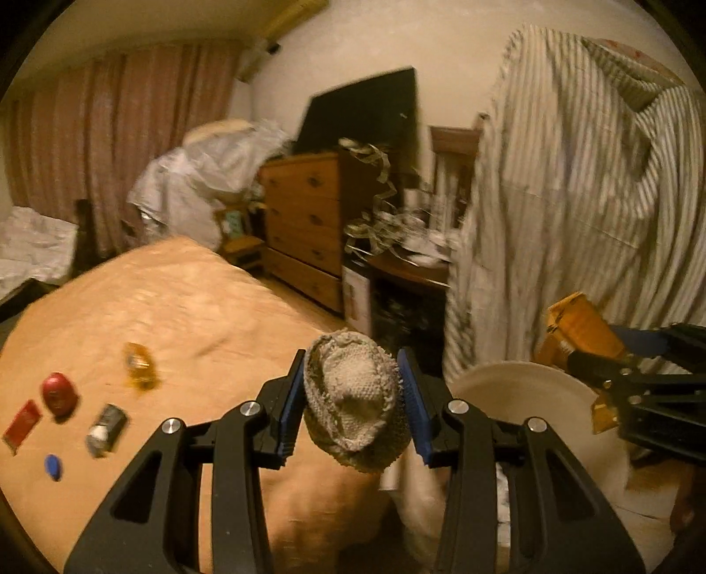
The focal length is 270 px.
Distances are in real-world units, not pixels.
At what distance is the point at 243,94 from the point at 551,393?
316.4cm

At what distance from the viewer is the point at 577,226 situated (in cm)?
45.7

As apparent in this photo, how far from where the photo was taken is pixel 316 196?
1233 millimetres

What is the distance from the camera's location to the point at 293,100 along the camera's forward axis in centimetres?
169.7

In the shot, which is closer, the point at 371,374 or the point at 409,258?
the point at 371,374

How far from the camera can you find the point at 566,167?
443 millimetres

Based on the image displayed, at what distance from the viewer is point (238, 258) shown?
1813 millimetres

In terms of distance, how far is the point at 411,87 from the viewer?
1.042 metres

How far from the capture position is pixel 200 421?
0.254 m

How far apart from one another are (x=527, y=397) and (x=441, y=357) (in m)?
0.506

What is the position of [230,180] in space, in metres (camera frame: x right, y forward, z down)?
(-0.908, 1.683, -0.790)

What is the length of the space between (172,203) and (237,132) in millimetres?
815

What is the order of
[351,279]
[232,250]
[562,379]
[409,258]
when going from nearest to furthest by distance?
[562,379] → [409,258] → [351,279] → [232,250]

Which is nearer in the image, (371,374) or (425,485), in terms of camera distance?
(371,374)

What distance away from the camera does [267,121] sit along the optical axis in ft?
6.306

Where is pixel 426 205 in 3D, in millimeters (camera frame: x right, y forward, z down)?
(313, 1154, -384)

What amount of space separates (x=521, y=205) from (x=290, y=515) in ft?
2.338

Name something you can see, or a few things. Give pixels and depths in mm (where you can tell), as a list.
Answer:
- gold pack [573,327]
- blue cap [52,465]
- white bin [520,388]: 298 mm
- wadded grey knit cloth [355,397]: 88 mm
- yellow wrapper [138,366]: 291 mm
- dresser [304,220]: 1376 mm
